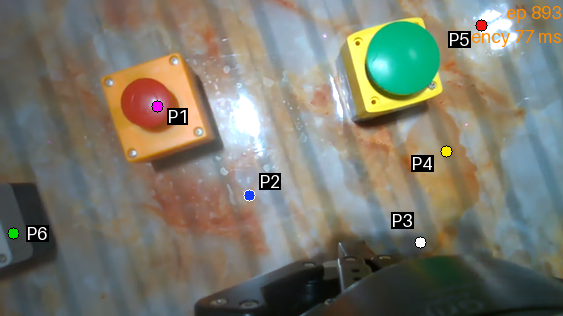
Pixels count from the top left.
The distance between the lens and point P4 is 16.3 inches.
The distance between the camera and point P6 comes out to 13.5 inches.
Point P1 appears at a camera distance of 12.7 inches.
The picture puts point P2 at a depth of 16.0 inches.
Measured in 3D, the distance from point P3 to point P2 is 7.2 inches.
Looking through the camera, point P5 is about 16.5 inches away.
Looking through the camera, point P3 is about 16.1 inches away.
